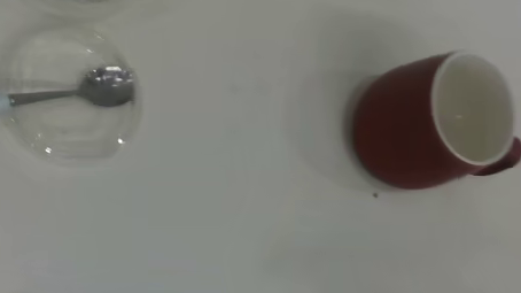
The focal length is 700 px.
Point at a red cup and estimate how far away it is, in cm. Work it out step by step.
Pixel: (414, 126)
Edge pixels: (417, 61), (445, 183)
Size in the image = sqrt((445 - 417)^2 + (183 - 61)^2) = 125 px
Real size ≈ 8.9 cm
Depth = focal length * real size / size in the image = 700 * 8.9 / 125 = 49.8 cm
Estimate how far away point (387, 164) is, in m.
0.511
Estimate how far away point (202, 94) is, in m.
0.483
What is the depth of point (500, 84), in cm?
49.6
